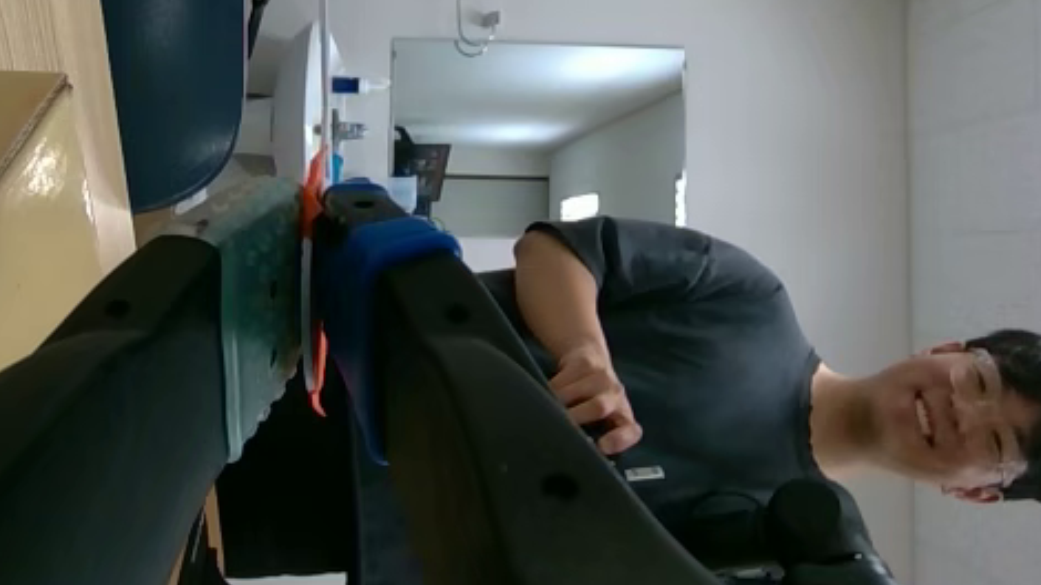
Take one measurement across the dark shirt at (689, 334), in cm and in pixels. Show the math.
Physical size ≈ 35.5 cm
Endpoints: (650, 222), (746, 496)
Apparent size = √((746 − 650)² + (496 − 222)²) = 290 px
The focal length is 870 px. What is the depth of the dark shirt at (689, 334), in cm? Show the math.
Depth = focal length × physical size / apparent size = 870 × 35.5 / 290 = 106.5 cm
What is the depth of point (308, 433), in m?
1.060
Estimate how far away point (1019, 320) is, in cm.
218.3
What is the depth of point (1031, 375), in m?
0.897
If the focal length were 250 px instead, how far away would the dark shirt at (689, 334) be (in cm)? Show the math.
Depth = focal length × physical size / apparent size = 250 × 35.5 / 290 = 30.6 cm
